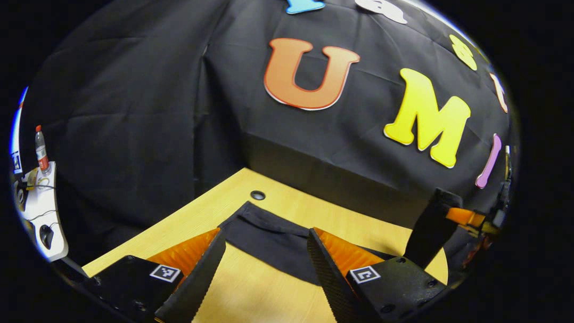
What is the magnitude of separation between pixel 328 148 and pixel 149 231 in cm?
58.0

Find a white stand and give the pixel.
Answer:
(41, 209)

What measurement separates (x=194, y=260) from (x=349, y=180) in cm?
56.2

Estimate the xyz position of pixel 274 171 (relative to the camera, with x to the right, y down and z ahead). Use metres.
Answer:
(-0.049, 0.046, 0.668)

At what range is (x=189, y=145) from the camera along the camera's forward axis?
0.640 meters

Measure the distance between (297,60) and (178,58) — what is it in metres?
0.452

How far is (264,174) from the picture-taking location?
693 mm

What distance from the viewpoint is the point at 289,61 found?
1.608 ft

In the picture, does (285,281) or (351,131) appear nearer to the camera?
(285,281)

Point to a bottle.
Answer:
(41,151)

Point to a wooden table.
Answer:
(252, 299)

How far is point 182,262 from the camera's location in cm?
7.5

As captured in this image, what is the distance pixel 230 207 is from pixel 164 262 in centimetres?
40.4

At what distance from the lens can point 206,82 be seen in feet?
1.878

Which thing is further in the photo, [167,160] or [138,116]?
[167,160]

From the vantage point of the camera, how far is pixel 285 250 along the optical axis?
1.176 ft

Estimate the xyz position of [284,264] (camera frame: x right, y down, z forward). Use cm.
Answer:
(-0.1, 26.1, 31.6)

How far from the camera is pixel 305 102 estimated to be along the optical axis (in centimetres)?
52.7

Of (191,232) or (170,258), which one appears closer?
(170,258)

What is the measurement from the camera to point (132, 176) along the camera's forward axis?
0.461 m
